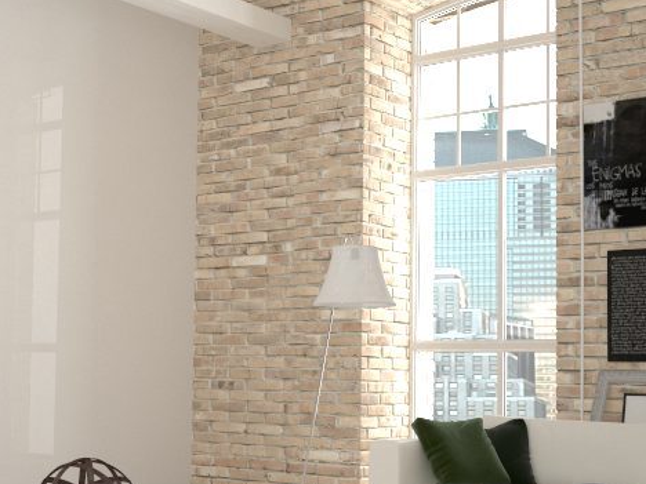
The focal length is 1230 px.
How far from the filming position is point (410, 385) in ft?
30.1

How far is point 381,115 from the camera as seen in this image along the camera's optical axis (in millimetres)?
9070

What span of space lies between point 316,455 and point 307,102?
259 centimetres

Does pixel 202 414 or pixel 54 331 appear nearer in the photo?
pixel 54 331

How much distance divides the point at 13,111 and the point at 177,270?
1951 mm

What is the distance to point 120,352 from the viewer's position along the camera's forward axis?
8888 millimetres

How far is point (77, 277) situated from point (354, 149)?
217 cm

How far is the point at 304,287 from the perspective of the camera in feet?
29.6

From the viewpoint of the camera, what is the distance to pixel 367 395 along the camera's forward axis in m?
8.72

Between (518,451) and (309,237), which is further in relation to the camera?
(309,237)

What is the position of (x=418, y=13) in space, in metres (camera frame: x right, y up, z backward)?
(0.70, 1.72, -9.47)

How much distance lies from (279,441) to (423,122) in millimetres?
2621

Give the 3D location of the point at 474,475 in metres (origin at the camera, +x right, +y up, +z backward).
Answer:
(0.73, -1.14, -6.07)

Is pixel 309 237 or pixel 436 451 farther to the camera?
pixel 309 237

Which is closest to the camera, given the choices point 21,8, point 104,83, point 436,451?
point 436,451

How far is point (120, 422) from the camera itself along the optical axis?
8843 mm

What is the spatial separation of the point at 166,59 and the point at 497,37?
248 cm

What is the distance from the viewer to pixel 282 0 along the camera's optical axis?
9391 millimetres

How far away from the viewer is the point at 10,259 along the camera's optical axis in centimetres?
807

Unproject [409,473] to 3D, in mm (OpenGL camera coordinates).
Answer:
(418, -1139, -6064)

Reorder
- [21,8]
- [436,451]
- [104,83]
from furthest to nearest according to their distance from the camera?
[104,83] > [21,8] > [436,451]

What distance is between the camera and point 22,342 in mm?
8116

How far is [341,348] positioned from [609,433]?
2.82 meters
